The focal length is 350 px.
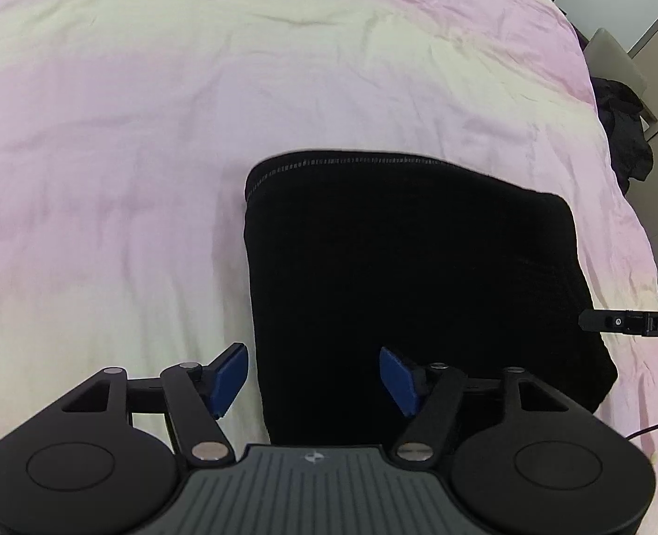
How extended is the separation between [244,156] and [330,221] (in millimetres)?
109

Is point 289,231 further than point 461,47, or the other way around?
point 461,47

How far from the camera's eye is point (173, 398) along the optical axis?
78mm

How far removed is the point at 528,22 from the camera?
60.4cm

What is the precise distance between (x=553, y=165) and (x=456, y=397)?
1.722 ft

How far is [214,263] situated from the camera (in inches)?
8.85

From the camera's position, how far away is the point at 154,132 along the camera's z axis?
246 millimetres

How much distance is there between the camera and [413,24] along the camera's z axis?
1.542 feet

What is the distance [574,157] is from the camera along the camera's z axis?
0.479 metres

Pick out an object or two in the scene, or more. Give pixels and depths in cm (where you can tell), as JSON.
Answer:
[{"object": "dark garment", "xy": [625, 137]}, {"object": "pale pink bed cover", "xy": [125, 142], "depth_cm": 23.4}]

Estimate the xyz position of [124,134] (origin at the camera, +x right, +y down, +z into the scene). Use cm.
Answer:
(-16.8, -11.1, 23.7)

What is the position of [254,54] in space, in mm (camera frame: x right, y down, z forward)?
(-78, -229, 318)

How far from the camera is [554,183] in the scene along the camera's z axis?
42.8cm

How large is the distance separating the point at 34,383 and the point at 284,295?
0.580 feet

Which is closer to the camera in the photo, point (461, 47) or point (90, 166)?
point (90, 166)

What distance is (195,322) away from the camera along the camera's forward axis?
0.677ft

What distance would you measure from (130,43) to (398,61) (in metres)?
0.331

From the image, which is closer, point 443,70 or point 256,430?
point 256,430
